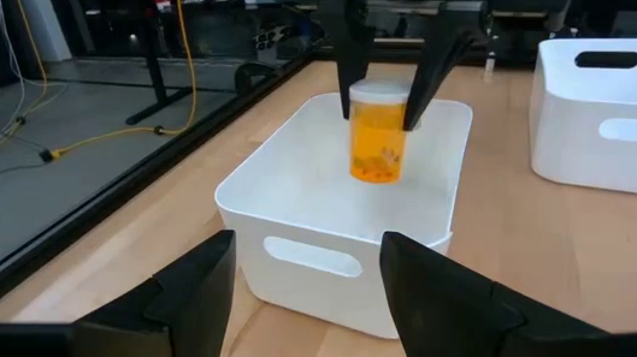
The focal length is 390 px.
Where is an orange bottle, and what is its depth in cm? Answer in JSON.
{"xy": [377, 96], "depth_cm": 26.2}
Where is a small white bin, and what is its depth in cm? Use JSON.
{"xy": [294, 233], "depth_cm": 21.1}
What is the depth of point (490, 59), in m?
0.622
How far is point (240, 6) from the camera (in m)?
2.043
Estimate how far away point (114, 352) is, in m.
0.042
